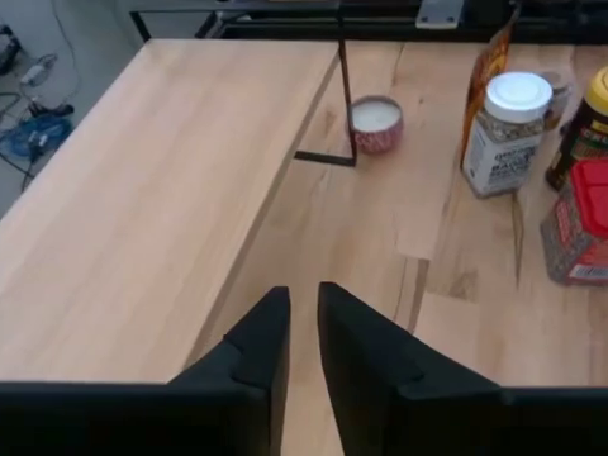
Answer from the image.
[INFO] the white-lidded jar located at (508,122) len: 10.6 cm
